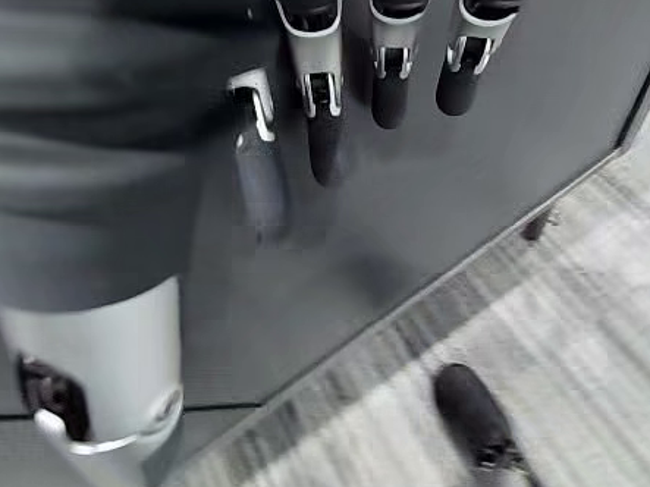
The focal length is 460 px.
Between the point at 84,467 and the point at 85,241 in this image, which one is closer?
the point at 85,241

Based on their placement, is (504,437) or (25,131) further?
(504,437)

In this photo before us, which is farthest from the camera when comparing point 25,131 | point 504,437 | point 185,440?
point 504,437

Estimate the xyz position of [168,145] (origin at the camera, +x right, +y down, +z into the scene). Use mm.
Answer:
(-21, -13, 62)

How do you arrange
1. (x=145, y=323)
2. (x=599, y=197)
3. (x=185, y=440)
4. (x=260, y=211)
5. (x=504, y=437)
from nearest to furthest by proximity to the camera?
(x=145, y=323) → (x=260, y=211) → (x=185, y=440) → (x=504, y=437) → (x=599, y=197)

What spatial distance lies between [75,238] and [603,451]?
2.045 feet

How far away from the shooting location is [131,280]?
7.2 cm

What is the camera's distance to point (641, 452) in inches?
19.98

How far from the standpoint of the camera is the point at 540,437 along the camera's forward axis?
54.5 cm

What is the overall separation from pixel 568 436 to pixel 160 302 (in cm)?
59.4

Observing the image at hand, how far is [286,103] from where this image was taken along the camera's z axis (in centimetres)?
16.3

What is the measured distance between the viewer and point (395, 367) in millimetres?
630

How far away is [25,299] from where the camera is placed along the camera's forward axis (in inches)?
2.64

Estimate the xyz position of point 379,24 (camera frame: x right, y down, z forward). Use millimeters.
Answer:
(15, -62, 127)

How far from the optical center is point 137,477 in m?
0.11

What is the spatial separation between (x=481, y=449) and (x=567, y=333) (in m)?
0.19

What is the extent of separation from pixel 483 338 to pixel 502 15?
551mm

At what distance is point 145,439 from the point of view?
99mm

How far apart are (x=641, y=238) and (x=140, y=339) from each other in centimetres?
67.4

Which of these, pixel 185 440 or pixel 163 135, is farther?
pixel 185 440

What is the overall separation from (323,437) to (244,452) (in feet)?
0.38

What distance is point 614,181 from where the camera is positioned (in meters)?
0.62

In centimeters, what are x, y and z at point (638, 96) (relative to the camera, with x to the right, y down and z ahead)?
(23.5, -11.0, 33.0)
